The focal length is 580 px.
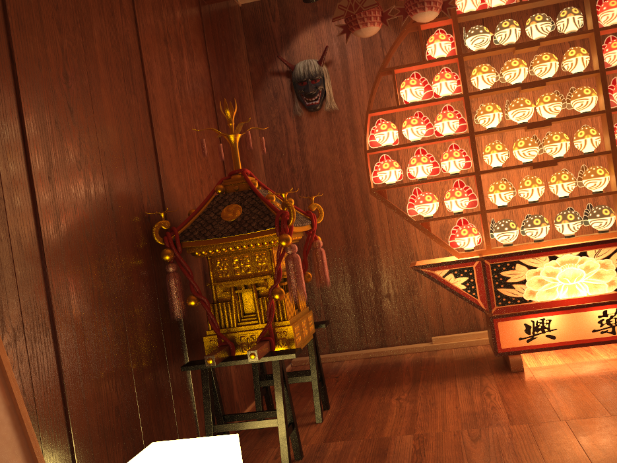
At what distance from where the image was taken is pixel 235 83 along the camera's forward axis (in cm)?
376

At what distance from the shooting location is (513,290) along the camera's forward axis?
3056mm

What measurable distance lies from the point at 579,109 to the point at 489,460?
79.4 inches

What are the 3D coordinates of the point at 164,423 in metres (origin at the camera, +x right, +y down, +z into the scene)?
(-0.55, 0.73, 2.27)

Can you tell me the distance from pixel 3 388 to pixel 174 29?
2038mm

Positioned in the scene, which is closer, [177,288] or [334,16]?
[177,288]

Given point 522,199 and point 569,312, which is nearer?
point 569,312

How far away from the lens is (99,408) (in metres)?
1.89

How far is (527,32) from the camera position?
3.16 metres

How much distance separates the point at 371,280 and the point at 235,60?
5.61 feet

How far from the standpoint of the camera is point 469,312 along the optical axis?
12.6ft

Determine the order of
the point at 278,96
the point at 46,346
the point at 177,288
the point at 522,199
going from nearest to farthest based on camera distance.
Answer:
the point at 46,346 → the point at 177,288 → the point at 522,199 → the point at 278,96

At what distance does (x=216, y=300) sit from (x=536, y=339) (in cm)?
172

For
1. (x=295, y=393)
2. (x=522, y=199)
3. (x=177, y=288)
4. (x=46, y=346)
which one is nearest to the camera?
(x=46, y=346)

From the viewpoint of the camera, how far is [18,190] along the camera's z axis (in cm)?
169

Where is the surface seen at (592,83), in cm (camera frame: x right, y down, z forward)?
(182, -95, 363)

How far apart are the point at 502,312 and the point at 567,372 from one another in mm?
438

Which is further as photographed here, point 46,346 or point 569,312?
point 569,312

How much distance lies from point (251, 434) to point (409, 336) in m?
1.54

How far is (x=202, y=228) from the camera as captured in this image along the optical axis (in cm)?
240

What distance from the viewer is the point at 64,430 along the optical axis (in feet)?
5.64

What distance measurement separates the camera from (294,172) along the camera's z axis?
4.07 m

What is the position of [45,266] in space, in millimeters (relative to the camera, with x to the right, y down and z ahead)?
(-753, 101, 1737)
